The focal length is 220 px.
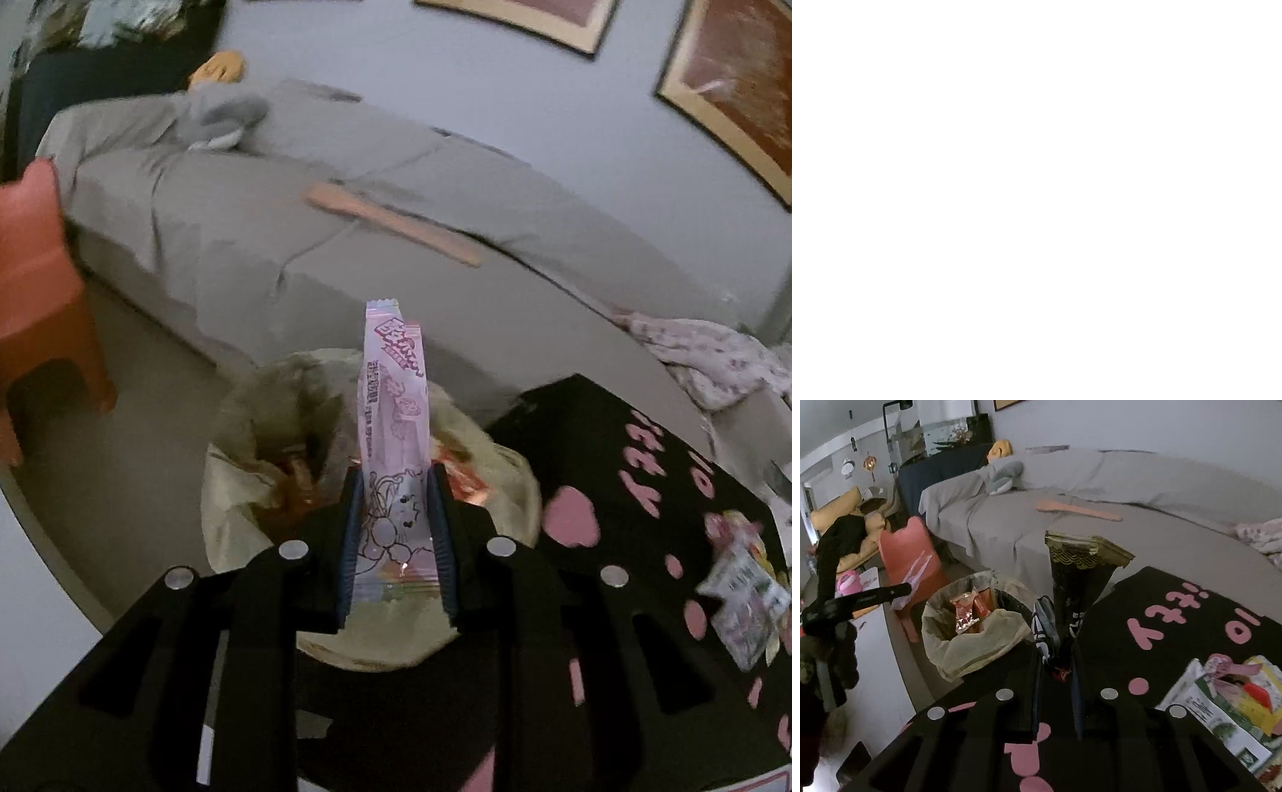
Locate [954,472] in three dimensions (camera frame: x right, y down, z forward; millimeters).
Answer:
(-795, -1102, 1699)

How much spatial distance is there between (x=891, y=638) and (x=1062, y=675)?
651 mm

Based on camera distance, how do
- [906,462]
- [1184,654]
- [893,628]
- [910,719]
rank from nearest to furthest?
[1184,654]
[910,719]
[893,628]
[906,462]

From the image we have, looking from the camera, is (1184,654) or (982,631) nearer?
(1184,654)

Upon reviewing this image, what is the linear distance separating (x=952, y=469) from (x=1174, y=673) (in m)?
2.13

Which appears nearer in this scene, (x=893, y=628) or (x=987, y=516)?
(x=893, y=628)

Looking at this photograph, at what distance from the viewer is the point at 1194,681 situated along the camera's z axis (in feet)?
0.59

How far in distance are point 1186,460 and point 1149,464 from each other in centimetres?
18.9

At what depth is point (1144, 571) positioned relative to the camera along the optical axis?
1.583 feet

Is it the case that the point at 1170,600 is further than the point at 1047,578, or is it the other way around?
the point at 1047,578

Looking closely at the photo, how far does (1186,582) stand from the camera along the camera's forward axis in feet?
1.38

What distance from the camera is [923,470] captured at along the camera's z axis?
151.2 centimetres

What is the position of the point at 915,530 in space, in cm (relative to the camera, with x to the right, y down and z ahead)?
(-71.7, -36.6, 108.9)

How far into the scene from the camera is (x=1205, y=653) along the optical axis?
0.27 meters

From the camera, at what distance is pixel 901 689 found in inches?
15.69

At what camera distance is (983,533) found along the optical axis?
1.03 meters

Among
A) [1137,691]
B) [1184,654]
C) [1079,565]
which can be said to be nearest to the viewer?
[1079,565]

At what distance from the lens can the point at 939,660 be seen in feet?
1.15

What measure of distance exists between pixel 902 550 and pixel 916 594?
316 millimetres

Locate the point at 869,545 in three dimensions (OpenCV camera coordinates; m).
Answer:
(-1.424, -0.410, 1.416)

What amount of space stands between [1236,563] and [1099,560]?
2.350ft

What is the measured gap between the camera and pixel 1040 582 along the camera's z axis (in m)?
0.83

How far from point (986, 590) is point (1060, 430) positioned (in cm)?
149.3
